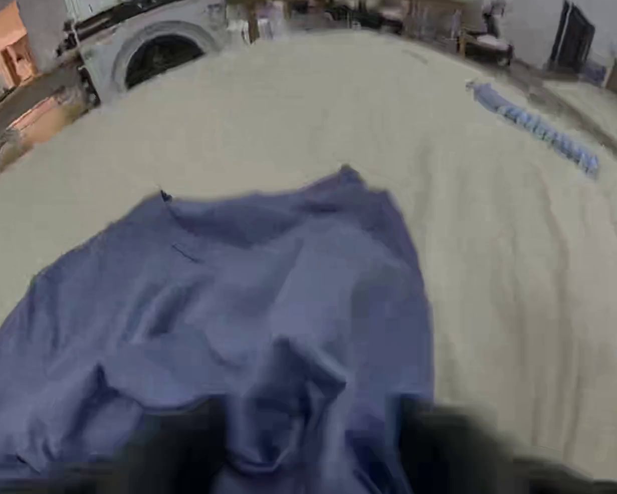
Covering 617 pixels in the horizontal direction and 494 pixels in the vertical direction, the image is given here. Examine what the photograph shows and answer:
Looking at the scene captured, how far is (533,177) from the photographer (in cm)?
28.2

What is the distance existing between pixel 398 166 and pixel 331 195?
0.098 metres

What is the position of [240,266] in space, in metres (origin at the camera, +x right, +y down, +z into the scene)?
(-0.044, 0.012, 0.180)

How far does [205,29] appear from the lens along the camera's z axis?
87.8cm

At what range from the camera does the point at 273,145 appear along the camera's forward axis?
1.040ft

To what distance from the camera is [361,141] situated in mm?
313

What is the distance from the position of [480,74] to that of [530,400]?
705 millimetres

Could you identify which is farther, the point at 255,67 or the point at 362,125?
the point at 255,67

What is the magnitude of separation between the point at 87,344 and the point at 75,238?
0.173m

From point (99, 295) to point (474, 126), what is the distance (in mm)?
476

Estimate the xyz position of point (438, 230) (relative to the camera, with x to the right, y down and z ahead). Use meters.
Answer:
(0.112, -0.016, 0.229)

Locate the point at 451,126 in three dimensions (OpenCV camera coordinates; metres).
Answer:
(0.196, -0.170, 0.344)

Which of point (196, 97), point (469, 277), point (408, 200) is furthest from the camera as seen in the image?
point (196, 97)

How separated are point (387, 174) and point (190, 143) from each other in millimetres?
250

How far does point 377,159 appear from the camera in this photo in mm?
291

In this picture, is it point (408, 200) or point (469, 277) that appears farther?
point (408, 200)

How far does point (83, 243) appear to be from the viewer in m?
0.237

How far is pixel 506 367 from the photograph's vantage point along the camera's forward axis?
15.5cm

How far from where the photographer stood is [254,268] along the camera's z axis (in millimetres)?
183

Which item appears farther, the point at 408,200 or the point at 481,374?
the point at 408,200

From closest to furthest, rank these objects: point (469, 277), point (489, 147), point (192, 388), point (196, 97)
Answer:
point (192, 388) < point (469, 277) < point (489, 147) < point (196, 97)

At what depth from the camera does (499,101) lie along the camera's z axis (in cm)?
41.6

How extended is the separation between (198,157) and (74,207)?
0.179 metres
